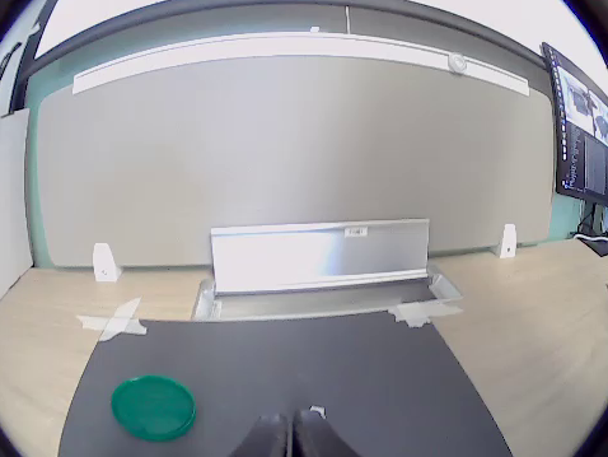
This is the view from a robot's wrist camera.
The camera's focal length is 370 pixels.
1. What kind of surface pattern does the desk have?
The desk has a light wood-grain look.
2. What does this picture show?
A robot gripper's view of a light wood desk with a dark mat taped to it, a round green object on the mat, and a pale divider panel behind.
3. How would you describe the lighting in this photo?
Bright, with some overexposed areas
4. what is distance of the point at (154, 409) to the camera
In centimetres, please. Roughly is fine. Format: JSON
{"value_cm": 25}
